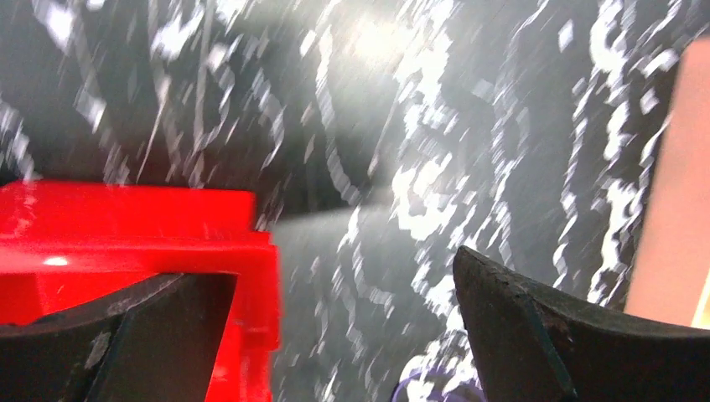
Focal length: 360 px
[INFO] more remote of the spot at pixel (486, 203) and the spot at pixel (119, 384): the spot at pixel (486, 203)
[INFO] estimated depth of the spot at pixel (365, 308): 21.7 centimeters
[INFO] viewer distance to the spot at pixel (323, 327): 21.7 centimeters
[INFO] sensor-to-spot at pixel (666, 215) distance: 22.1 centimeters
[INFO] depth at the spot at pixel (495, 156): 19.6 centimeters
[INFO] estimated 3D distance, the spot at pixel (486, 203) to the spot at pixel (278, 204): 11.5 centimeters
